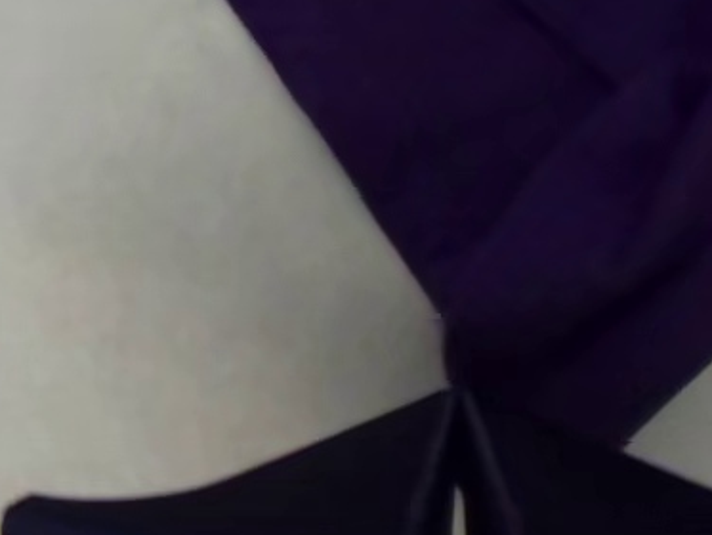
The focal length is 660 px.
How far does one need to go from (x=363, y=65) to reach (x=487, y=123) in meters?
0.032

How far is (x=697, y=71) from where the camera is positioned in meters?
0.142

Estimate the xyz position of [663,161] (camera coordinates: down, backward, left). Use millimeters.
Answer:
(-25, -142, -72)

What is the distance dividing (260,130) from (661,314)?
10.4cm

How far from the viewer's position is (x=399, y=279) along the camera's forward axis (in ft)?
0.484

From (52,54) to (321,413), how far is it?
0.116m

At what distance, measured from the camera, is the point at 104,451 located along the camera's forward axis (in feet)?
0.502

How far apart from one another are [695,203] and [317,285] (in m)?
0.091

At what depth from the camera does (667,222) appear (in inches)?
5.52

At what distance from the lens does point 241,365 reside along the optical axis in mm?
150

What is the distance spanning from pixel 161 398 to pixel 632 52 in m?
0.142

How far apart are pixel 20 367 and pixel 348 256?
9.2 cm

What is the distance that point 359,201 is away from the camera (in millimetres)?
149

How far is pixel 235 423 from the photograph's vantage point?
15.0cm

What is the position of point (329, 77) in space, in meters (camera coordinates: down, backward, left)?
(-0.044, -0.150, 0.007)

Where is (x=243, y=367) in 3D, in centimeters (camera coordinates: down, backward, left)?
(2.3, -15.0, 2.6)

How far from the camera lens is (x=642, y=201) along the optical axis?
142mm

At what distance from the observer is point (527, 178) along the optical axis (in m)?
0.146
